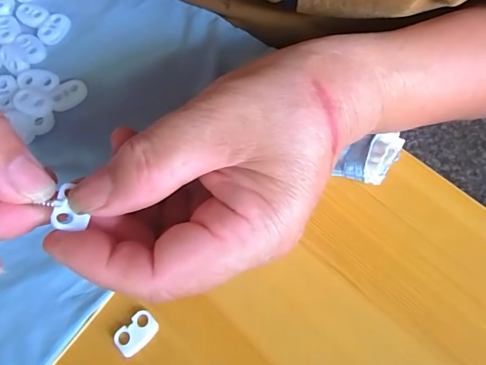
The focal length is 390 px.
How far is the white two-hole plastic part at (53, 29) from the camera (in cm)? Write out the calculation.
Opposite edges: (66, 15), (42, 42)
Actual size ≈ 2.2 cm
Size in the image = √((66 − 42)² + (42 − 15)²) = 36 px
Depth = focal length × actual size ÷ size in the image = 390 × 2.2 ÷ 36 = 23.8 cm
